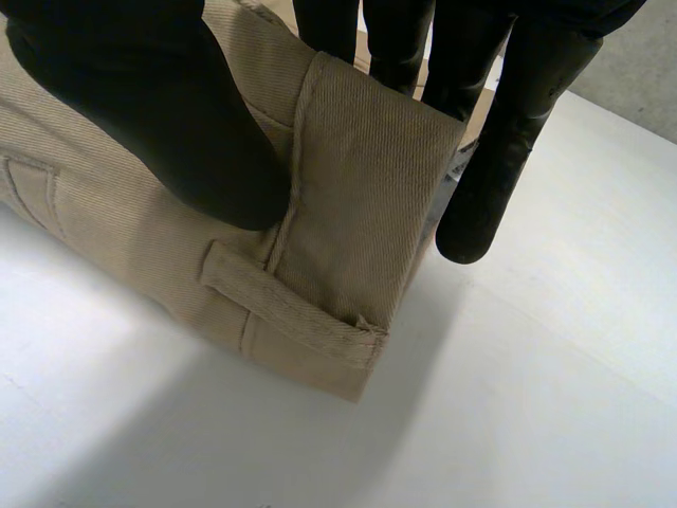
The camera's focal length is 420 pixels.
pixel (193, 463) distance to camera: 0.116 m
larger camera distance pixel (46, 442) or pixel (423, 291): pixel (423, 291)
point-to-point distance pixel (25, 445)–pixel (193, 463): 0.043 m
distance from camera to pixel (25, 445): 0.108 m
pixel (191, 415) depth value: 0.124 m
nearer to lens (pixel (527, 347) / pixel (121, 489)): pixel (121, 489)
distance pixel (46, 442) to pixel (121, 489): 0.024 m
